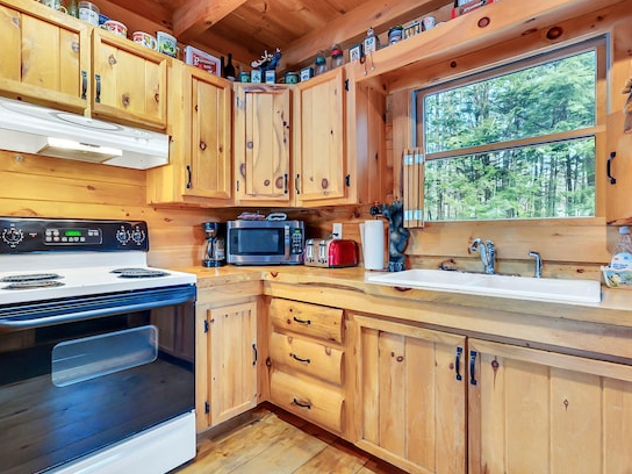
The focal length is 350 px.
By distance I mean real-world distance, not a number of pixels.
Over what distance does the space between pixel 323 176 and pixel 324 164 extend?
0.07m

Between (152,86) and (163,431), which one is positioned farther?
(152,86)

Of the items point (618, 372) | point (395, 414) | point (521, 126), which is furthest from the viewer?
point (521, 126)

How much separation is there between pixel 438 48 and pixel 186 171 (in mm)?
1461

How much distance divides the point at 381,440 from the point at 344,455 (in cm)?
28

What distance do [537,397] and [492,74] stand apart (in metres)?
1.55

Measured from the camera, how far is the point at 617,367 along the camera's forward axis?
1045 millimetres

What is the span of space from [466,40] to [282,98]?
111cm

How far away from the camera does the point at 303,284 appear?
6.10ft

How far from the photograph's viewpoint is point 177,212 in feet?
7.55

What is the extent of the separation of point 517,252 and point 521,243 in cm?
5

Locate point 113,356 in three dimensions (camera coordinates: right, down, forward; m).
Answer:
(-0.82, 0.48, 1.40)

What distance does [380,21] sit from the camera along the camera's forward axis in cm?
217

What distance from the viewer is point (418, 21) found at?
190 cm

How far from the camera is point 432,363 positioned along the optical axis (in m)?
1.42

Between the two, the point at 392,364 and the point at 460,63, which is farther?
the point at 460,63

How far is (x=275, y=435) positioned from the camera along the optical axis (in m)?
1.91

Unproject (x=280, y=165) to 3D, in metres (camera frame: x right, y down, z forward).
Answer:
(-0.23, -0.46, 2.30)

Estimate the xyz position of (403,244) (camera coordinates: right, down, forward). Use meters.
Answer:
(0.51, 0.04, 2.06)

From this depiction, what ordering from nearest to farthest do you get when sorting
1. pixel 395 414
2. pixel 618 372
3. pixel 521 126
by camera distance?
1. pixel 618 372
2. pixel 395 414
3. pixel 521 126

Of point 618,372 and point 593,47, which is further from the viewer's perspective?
point 593,47

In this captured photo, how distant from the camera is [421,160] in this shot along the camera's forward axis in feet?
6.79

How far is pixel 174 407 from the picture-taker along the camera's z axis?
1.59 meters
